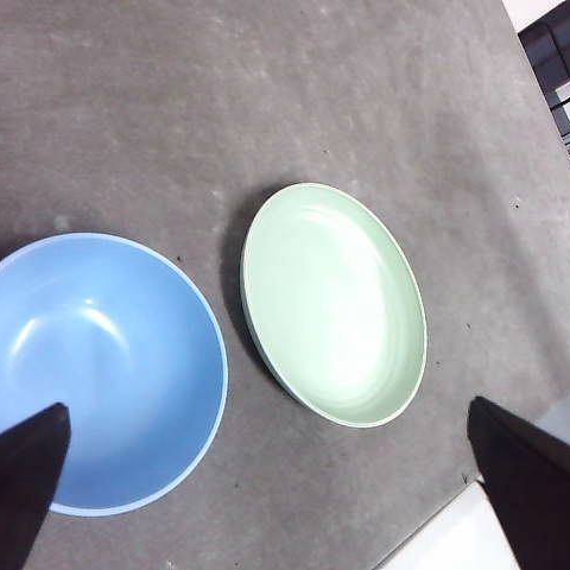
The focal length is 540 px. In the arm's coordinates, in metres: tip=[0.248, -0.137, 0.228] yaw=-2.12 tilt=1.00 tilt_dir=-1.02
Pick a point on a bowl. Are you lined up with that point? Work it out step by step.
Bowl: pixel (87, 372)
Going straight down, the gripper lands at: (64, 495)
Offset right in the picture ≈ 0.012 m
Offset up in the picture ≈ 0.069 m
Picture right, in the arm's axes = (cos(yaw), sin(yaw)) = (cos(-2.12), sin(-2.12)) = (-0.522, -0.853)
Picture up, in the arm's axes = (-sin(yaw), cos(yaw)) = (0.853, -0.522)
Move = offset right × picture right + offset up × picture up = 0.012 × (-0.522, -0.853) + 0.069 × (0.853, -0.522) = (0.053, -0.046) m
Goal = tip + move = (0.248, -0.137) + (0.053, -0.046) = (0.301, -0.183) m
Length of the move = √(0.053² + (-0.046)²) = 0.070 m
Lined up (within 0.02 m)? 0.070 ≥ 0.02, so no
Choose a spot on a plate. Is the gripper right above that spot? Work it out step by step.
Plate: pixel (334, 303)
Going straight down, the gripper lands at: (64, 495)
Offset right in the picture ≈ 0.206 m
Offset up in the picture ≈ 0.168 m
Picture right, in the arm's axes = (cos(yaw), sin(yaw)) = (cos(-2.12), sin(-2.12)) = (-0.522, -0.853)
Picture up, in the arm's axes = (-sin(yaw), cos(yaw)) = (0.853, -0.522)
Move = offset right × picture right + offset up × picture up = 0.206 × (-0.522, -0.853) + 0.168 × (0.853, -0.522) = (0.036, -0.263) m
Goal = tip + move = (0.248, -0.137) + (0.036, -0.263) = (0.284, -0.400) m
Length of the move = √(0.036² + (-0.263)²) = 0.265 m
Lined up (within 0.02 m)? 0.265 ≥ 0.02, so no
